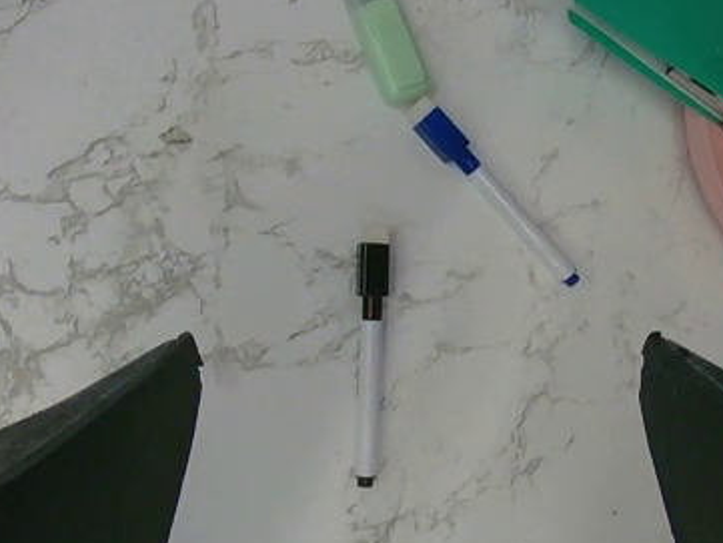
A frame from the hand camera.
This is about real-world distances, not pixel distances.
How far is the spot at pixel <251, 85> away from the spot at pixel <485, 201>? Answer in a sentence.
Measured point to point, the spot at pixel <251, 85> and the spot at pixel <485, 201> are 0.12 m apart.
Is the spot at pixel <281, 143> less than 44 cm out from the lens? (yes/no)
yes
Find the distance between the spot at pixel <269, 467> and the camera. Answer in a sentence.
The spot at pixel <269, 467> appears at a camera distance of 0.34 m.
